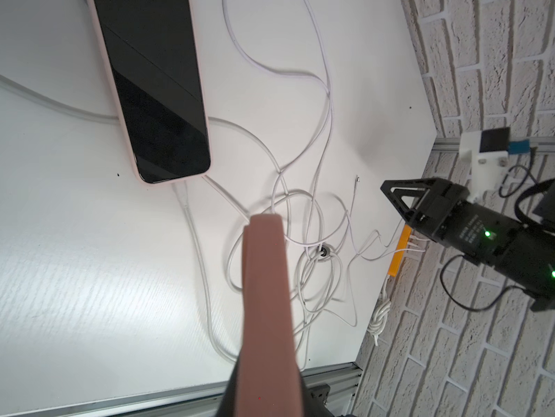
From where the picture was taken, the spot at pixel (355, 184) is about 19.0 in away.
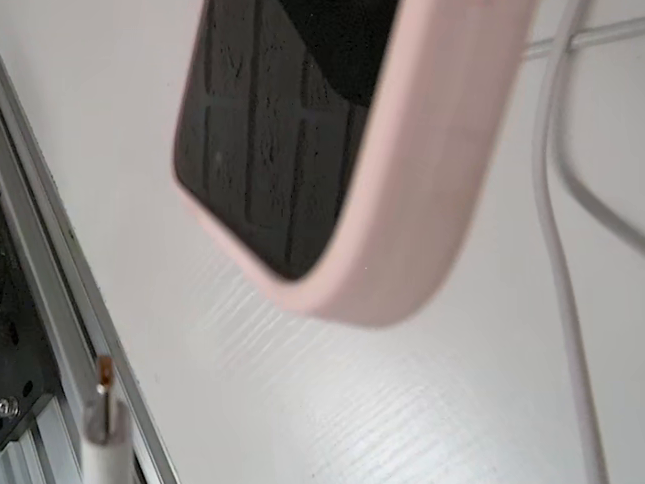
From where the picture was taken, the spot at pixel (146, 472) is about 12.9 in away.
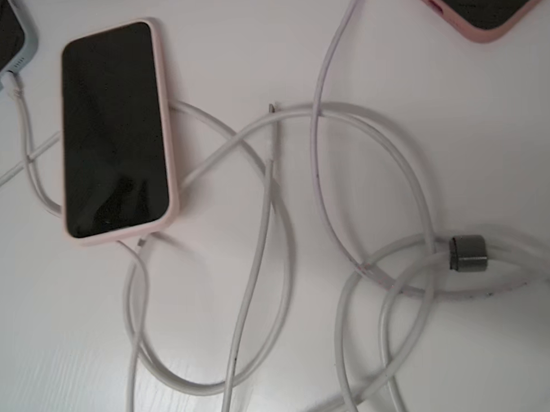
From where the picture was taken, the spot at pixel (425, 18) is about 9.8 in away.
